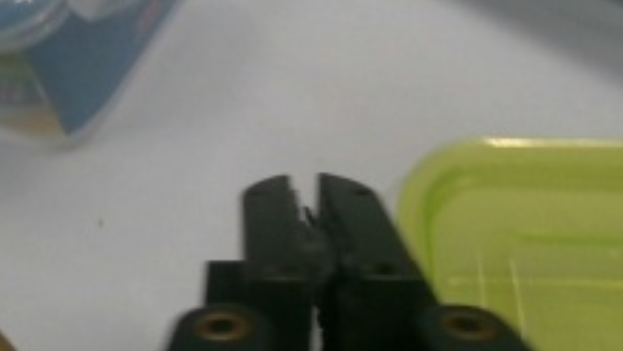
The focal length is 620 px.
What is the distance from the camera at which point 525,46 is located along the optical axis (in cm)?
24.2

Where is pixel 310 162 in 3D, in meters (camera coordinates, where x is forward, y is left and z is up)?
(0.212, 0.001, 0.004)

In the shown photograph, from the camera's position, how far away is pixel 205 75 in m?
0.234

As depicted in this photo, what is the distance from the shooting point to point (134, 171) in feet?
0.687

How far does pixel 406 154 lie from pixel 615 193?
0.065 metres

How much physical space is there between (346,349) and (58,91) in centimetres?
14.8

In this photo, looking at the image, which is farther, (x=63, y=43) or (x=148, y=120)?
(x=148, y=120)

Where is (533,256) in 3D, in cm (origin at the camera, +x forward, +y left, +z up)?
(18.9, -6.5, -2.4)

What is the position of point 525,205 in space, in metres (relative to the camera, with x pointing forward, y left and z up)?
(0.197, -0.065, -0.009)

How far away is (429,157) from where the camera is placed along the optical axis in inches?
7.68

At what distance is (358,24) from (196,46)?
64 mm

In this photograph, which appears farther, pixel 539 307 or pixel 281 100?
pixel 281 100

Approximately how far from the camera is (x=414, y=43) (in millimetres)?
242

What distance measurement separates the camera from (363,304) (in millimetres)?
77

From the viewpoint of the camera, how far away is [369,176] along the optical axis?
0.687ft

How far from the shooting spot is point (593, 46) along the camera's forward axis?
24.2 centimetres

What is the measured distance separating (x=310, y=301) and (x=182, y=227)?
126 mm

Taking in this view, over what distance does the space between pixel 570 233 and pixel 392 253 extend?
0.423ft

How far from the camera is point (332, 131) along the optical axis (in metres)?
0.219

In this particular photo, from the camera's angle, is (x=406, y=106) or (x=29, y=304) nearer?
(x=29, y=304)

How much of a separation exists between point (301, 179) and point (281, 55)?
5.7 cm
